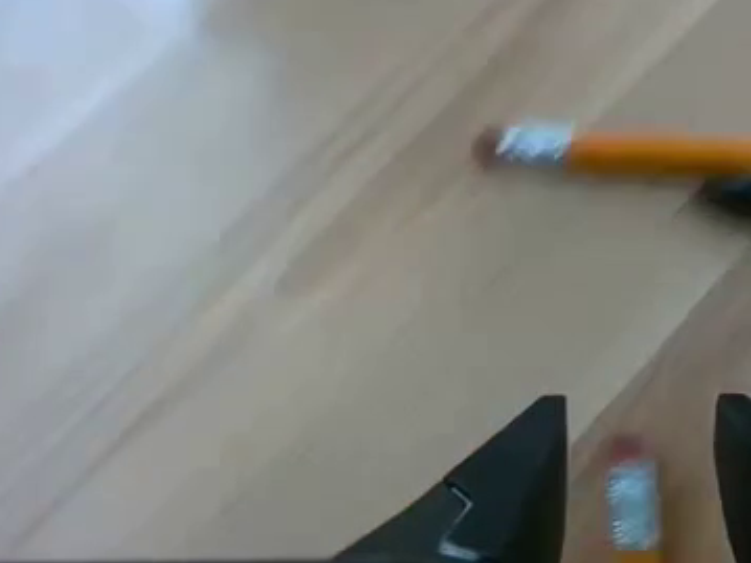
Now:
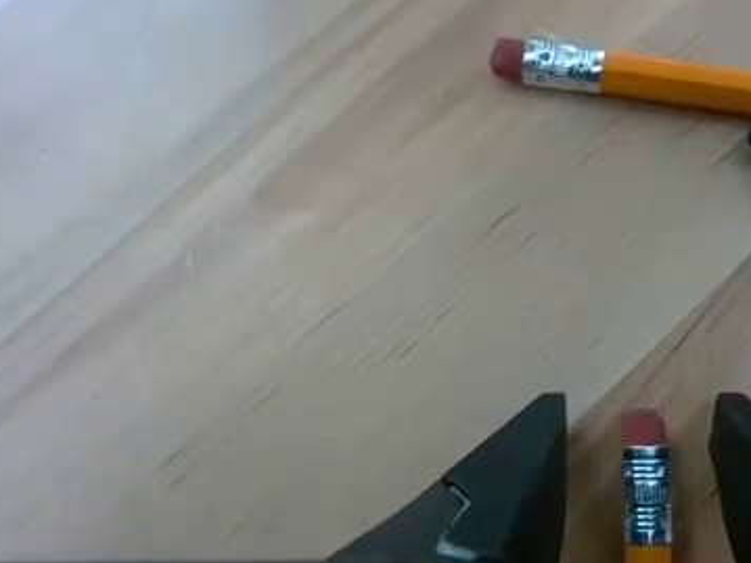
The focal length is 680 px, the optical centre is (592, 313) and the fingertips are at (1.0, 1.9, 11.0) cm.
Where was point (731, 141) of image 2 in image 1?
[683, 200]
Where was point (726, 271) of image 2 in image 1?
[687, 308]
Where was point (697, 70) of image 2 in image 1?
[652, 140]
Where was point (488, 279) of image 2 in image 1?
[482, 333]
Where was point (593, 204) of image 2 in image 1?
[568, 263]
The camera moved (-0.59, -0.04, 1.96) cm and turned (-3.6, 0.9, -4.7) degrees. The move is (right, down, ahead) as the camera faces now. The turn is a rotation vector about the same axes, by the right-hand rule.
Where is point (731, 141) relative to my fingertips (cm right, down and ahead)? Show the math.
In image 1: (683, 200)
Lens distortion: small
Without the rotation = (683, 200) rotated by (3.6, -0.9, 4.7) degrees = (684, 163)
Shift in x = 684 - 731 = -47 px
Pixels from centre = 684 - 592 = 92 px
Depth = (focal length * move right - pixels from centre * move ahead) / shift = (680 * (-0.59) - 92 * 1.96) / (-47) = (-401.2 - 180.32) / (-47) = -581.52 / (-47) = 12.4 cm
Right of the camera = (x - centre x) * depth / focal length = (731 - 592) * 12.4 / 680 = 2.5 cm
Down from the camera = (y - centre y) * depth / focal length = (141 - 313) * 12.4 / 680 = -3.1 cm
From the fingertips = (right, down, depth) - fingertips = (2.5, -3.1, 12.4) - (1.0, 1.9, 11.0) = (1.5, -5.0, 1.4) cm
Between the fingers? no
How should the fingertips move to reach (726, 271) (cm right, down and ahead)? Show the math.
In image 1: (687, 308)
Lens distortion: small
Without the rotation = (687, 308) rotated by (3.6, -0.9, 4.7) degrees = (678, 273)
Shift in x = 678 - 726 = -48 px
Pixels from centre = 678 - 592 = 86 px
Depth = (focal length * move right - pixels from centre * move ahead) / shift = (680 * (-0.59) - 86 * 1.96) / (-48) = (-401.2 - 168.56) / (-48) = -569.76 / (-48) = 11.9 cm
Right of the camera = (x - centre x) * depth / focal length = (726 - 592) * 11.9 / 680 = 2.3 cm
Down from the camera = (y - centre y) * depth / focal length = (271 - 313) * 11.9 / 680 = -0.7 cm
From the fingertips = (right, down, depth) - fingertips = (2.3, -0.7, 11.9) - (1.0, 1.9, 11.0) = (1.3, -2.6, 0.9) cm
Between the fingers? no
